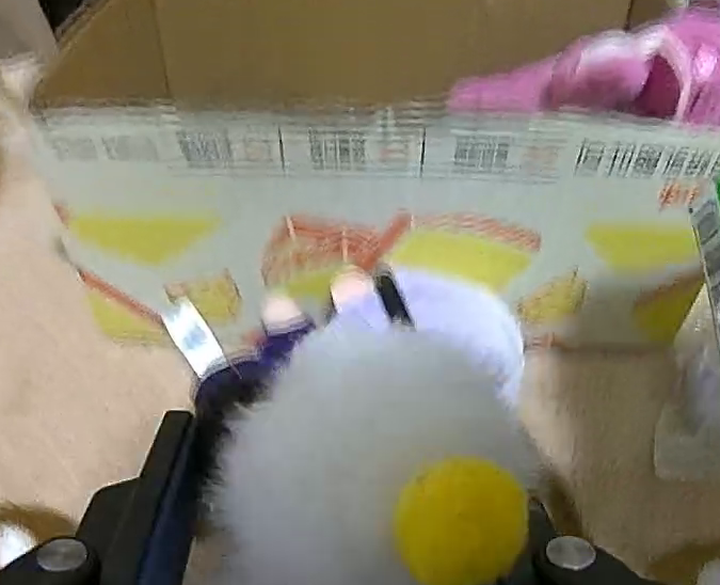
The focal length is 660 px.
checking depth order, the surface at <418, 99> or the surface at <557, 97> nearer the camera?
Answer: The surface at <557, 97>
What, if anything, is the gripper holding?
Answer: A white fluffy plush item
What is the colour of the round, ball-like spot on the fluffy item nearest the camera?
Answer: Yellow
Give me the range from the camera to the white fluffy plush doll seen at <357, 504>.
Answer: Approx. 8.2 cm
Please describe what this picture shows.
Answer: A gripper holds a fluffy plush item in front of an open cardboard box with a printed side, and a pink object is visible at the upper right.
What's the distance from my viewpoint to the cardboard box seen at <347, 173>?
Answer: Approx. 21.7 cm
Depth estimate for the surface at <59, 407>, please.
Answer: Approx. 24.2 cm
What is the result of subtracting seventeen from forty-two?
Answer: Twenty-five
